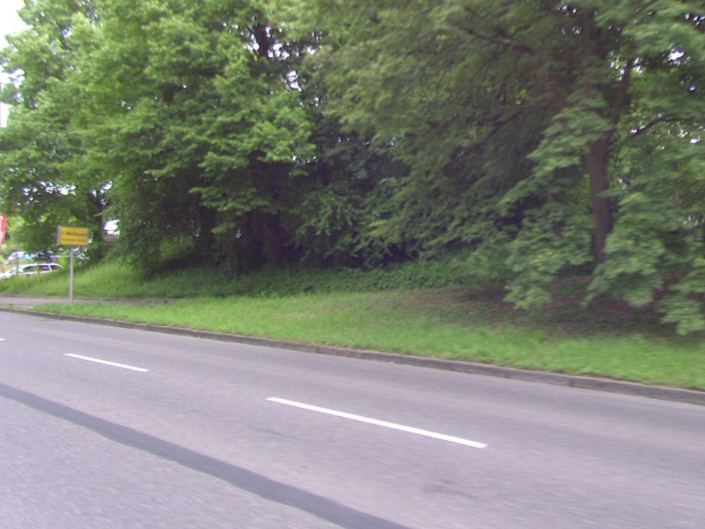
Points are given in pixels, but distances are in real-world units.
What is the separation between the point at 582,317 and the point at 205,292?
1678 centimetres

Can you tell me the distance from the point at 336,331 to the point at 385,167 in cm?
1000

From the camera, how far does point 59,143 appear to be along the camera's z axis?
3273 cm

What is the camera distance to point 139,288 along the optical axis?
29.1 meters

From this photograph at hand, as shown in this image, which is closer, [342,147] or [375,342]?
[375,342]

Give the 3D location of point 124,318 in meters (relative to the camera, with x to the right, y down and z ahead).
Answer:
(-5.97, 1.39, 18.03)

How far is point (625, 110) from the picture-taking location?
11.8 m

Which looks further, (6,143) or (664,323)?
(6,143)

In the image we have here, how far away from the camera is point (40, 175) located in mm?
38595

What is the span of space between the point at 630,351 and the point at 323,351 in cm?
526

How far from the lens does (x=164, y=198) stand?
27599 mm

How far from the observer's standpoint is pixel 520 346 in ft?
31.8

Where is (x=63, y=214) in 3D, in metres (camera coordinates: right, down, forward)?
(-14.05, -2.40, 33.70)

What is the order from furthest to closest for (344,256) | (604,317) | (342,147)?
(344,256), (342,147), (604,317)

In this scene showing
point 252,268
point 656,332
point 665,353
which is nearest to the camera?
point 665,353

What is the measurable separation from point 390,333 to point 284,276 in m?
12.7

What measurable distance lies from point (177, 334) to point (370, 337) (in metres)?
6.02

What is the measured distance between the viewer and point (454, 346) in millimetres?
10096

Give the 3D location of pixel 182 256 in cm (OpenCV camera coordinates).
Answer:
(-823, -42, 3298)

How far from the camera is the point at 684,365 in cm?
779

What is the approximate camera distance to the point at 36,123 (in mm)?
31777

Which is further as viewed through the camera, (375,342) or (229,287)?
(229,287)

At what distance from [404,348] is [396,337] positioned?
768 millimetres
